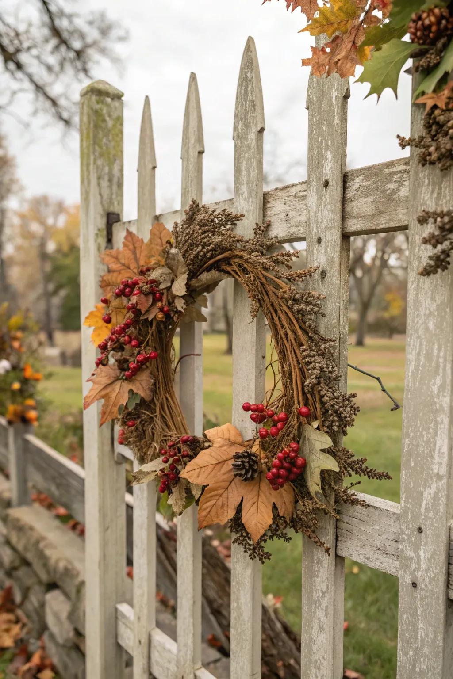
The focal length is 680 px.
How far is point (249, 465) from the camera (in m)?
0.944
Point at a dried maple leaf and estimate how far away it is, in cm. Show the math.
Pixel: (234, 486)
Edge pixels: (201, 451), (270, 524)
Size in pixels = √((270 - 201)² + (524 - 451)²) = 100 px
True size ≈ 14.3 cm
Depth = focal length · true size / size in pixels = 680 · 14.3 / 100 = 97.2 cm
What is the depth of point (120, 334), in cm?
112.4
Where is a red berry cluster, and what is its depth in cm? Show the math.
Pixel: (129, 325)
Edge pixels: (124, 377), (140, 269)
Size in pixels = √((140 - 124)² + (377 - 269)²) = 109 px
True size ≈ 17.9 cm
Depth = focal length · true size / size in pixels = 680 · 17.9 / 109 = 111.7 cm
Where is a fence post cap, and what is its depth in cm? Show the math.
Pixel: (102, 89)
Edge pixels: (83, 87), (123, 93)
Size in pixels = √((123 - 83)² + (93 - 87)²) = 40 px
True size ≈ 8.4 cm
Depth = focal length · true size / size in pixels = 680 · 8.4 / 40 = 142.8 cm
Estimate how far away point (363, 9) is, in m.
0.843
